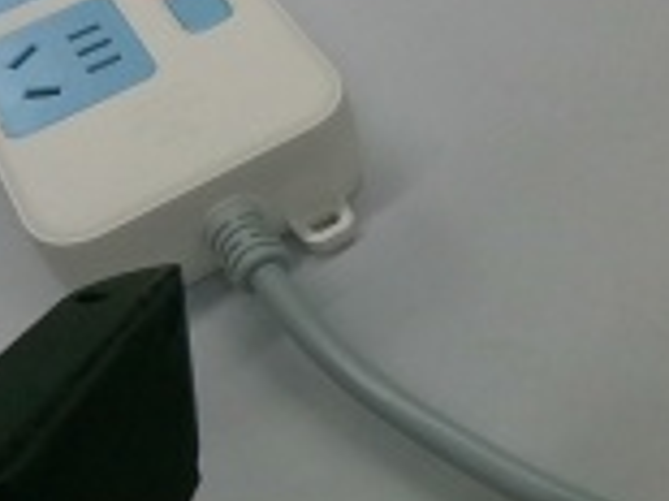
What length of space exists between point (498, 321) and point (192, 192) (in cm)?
6.8

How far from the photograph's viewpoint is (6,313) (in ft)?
0.71

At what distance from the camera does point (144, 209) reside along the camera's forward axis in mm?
190

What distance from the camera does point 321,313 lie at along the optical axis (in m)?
0.20

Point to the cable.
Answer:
(524, 481)

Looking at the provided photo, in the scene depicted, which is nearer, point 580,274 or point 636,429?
point 636,429

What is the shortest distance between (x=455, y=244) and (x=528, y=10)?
0.262ft

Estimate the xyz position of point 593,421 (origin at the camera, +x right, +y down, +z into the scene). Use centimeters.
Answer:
(5.1, 3.4, 17.9)

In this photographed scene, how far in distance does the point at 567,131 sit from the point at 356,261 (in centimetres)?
6.1

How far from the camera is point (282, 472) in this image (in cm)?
18.4

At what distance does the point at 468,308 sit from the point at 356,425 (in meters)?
0.04

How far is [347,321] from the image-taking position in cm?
20.1

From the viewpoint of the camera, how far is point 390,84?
0.24m

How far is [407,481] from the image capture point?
178 millimetres

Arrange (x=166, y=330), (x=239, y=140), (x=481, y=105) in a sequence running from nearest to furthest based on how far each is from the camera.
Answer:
(x=166, y=330)
(x=239, y=140)
(x=481, y=105)

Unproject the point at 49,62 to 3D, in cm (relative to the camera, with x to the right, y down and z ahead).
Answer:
(-6.2, -4.1, 21.8)

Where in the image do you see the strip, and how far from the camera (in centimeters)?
(118, 58), 21.5 centimeters

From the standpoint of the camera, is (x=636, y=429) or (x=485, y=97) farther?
(x=485, y=97)

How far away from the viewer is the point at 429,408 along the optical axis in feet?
0.58
